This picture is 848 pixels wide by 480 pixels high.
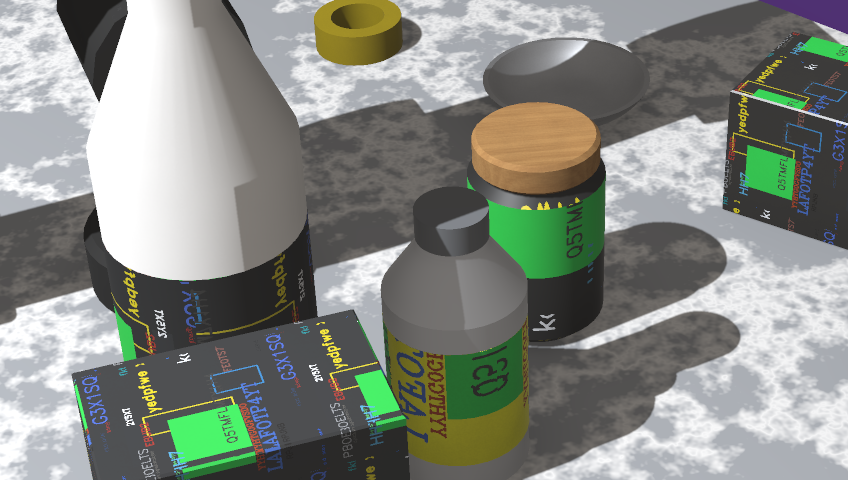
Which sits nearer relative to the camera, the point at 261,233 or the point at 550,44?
the point at 261,233

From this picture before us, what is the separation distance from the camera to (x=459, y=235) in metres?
0.688

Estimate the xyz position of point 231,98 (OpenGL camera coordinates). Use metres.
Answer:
(-0.065, 0.048, -0.602)

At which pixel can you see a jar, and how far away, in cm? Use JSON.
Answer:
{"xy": [546, 208], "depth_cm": 77.6}

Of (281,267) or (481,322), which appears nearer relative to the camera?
(281,267)

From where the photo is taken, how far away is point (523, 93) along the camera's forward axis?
3.289 ft

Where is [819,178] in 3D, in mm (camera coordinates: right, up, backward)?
(192, 30, -862)

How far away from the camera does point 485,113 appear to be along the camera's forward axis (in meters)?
0.995

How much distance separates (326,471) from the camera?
0.548m

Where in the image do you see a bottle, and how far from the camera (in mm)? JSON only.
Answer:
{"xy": [458, 342], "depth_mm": 699}

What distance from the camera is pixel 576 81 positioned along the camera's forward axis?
3.318ft

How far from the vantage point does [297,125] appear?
0.635 meters

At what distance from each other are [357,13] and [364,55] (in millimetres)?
42

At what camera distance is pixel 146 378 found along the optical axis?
566 mm

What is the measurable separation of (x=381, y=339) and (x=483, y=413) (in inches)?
4.75

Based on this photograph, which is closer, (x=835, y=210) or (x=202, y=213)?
(x=202, y=213)

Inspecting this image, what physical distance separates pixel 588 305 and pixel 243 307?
0.231 meters

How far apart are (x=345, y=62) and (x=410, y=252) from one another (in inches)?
14.05

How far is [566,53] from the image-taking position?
3.345 feet
